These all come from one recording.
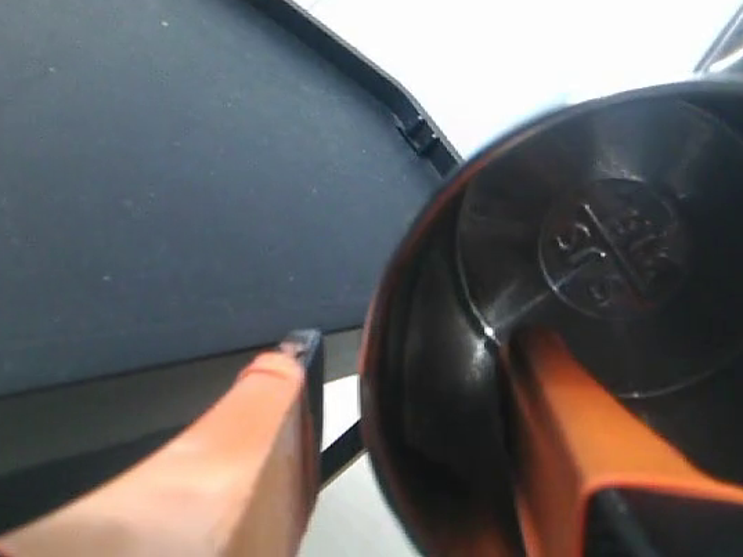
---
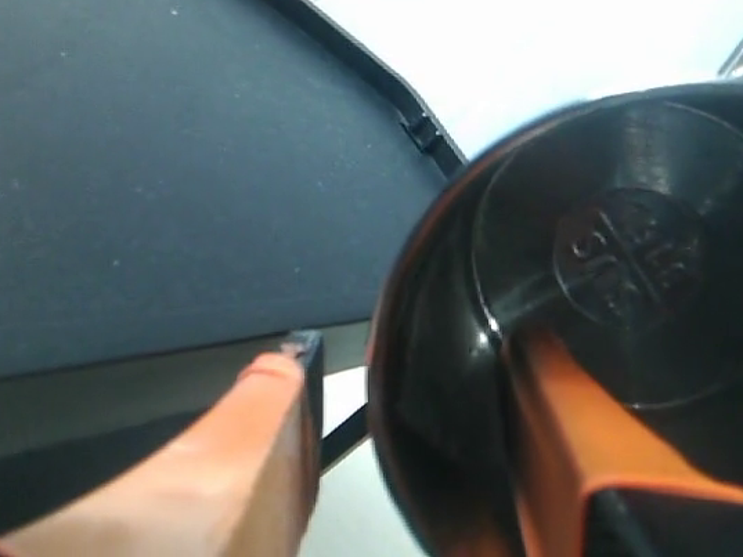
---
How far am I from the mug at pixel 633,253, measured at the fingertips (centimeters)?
5 cm
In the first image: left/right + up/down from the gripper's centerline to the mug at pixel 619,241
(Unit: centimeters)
Right 4 cm, then up 2 cm
